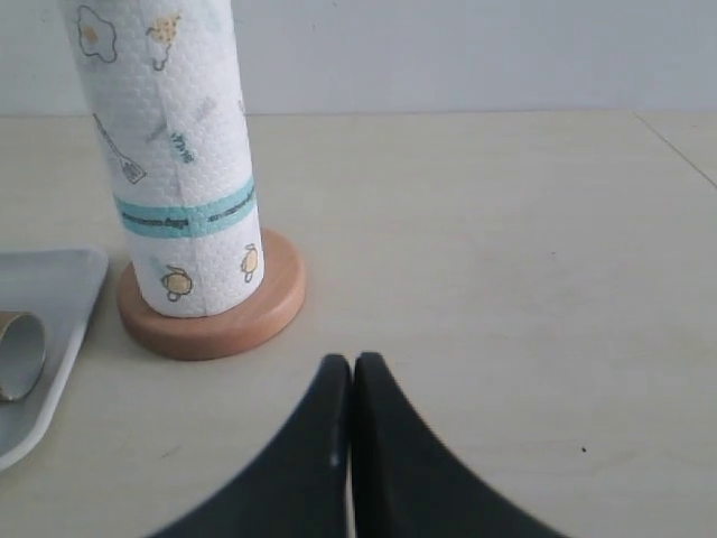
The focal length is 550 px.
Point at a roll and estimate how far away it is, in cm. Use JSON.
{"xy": [158, 61], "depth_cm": 26.0}
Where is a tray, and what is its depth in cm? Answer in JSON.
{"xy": [56, 283], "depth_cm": 40.6}
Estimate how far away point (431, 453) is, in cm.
7.9
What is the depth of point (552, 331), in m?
0.369
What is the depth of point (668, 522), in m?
0.265
